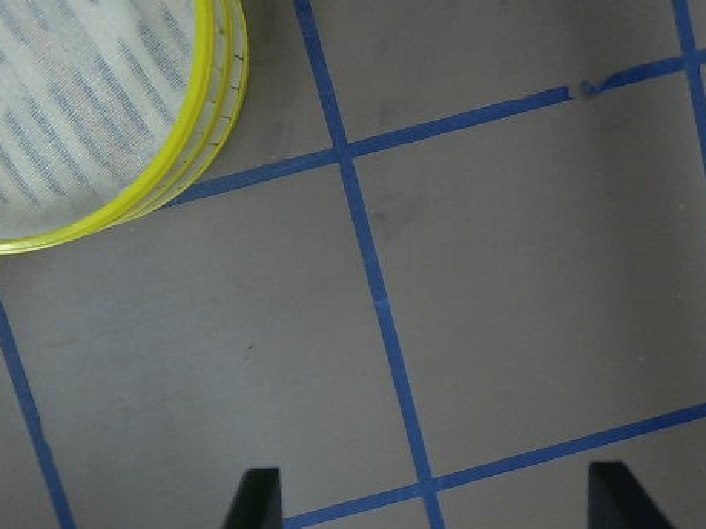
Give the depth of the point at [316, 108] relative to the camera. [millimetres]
454 millimetres.

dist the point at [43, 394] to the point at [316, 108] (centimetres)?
26.2 centimetres.

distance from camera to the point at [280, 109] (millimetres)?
454 millimetres.

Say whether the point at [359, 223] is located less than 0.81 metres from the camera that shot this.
Yes.

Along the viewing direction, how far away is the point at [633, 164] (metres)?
0.464 metres.

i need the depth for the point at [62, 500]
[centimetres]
49.7 centimetres.

